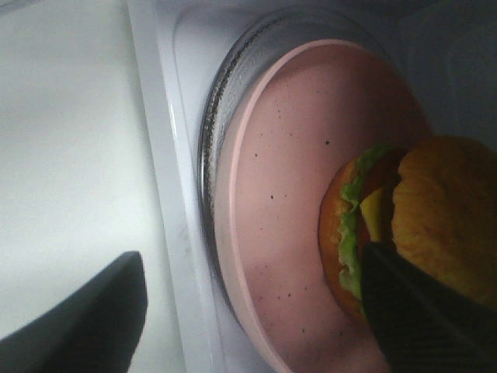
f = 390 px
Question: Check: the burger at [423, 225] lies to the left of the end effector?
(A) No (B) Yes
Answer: A

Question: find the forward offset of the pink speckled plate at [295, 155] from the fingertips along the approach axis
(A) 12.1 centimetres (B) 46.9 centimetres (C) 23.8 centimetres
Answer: A

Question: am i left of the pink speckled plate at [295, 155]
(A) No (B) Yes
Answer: B

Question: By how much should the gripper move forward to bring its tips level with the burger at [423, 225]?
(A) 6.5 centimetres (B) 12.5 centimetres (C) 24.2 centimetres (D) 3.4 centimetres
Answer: A

